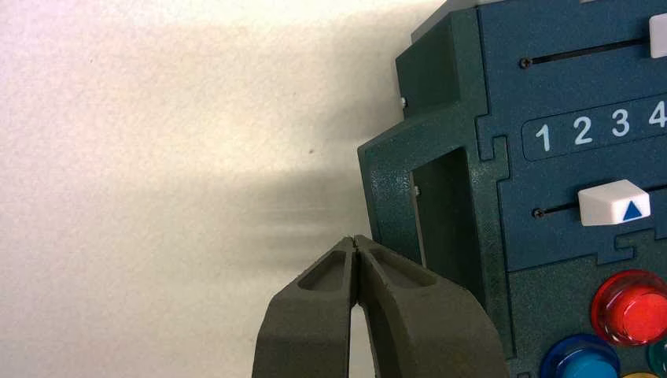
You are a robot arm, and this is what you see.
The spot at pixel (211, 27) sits 21 cm from the camera.
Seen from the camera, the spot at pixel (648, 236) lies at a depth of 14 cm.
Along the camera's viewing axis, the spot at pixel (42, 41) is 20 cm out.
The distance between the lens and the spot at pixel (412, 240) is 14 cm.
